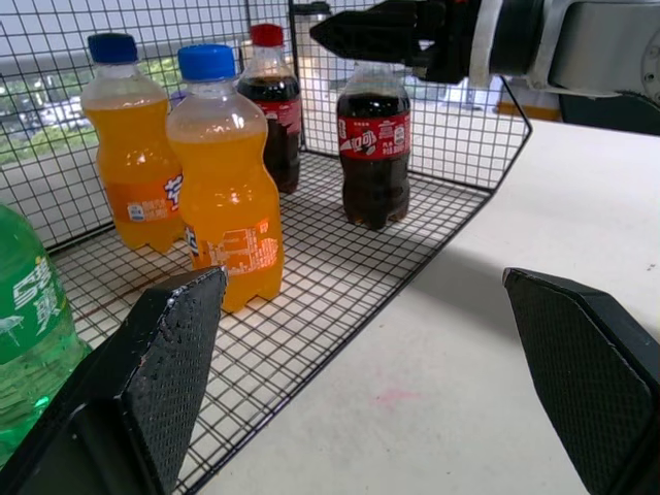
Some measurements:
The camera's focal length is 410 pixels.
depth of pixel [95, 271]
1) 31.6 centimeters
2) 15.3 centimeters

1

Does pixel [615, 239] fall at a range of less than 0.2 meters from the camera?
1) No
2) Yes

1

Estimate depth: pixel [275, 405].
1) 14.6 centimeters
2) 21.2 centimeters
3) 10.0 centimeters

2

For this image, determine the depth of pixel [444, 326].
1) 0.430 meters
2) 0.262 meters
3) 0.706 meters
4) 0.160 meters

2

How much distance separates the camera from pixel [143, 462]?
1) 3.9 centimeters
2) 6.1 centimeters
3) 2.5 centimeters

2

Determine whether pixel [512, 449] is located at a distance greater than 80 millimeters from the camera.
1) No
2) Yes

2

